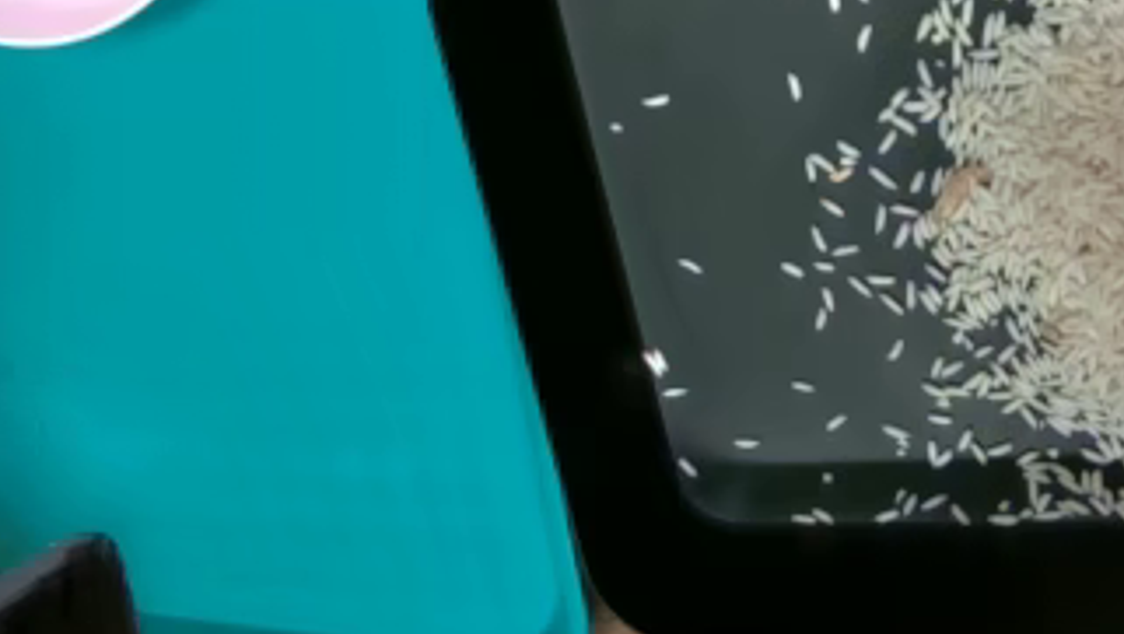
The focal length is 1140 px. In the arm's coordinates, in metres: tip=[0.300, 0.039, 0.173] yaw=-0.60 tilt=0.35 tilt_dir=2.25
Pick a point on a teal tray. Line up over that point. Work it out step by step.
Teal tray: pixel (127, 239)
Going straight down, the gripper lands at: (909, 97)
Offset right in the picture ≈ -0.235 m
Offset up in the picture ≈ -0.067 m
Picture right, in the arm's axes = (cos(yaw), sin(yaw)) = (cos(-0.60), sin(-0.60)) = (0.825, -0.565)
Picture up, in the arm's axes = (-sin(yaw), cos(yaw)) = (0.565, 0.825)
Move = offset right × picture right + offset up × picture up = -0.235 × (0.825, -0.565) + (-0.067) × (0.565, 0.825) = (-0.232, 0.077) m
New position = tip + move = (0.300, 0.039) + (-0.232, 0.077) = (0.068, 0.116) m
Length of the move = √((-0.232)² + 0.077²) = 0.244 m
Lined up already (within 0.02 m)? 0.244 ≥ 0.02, so no
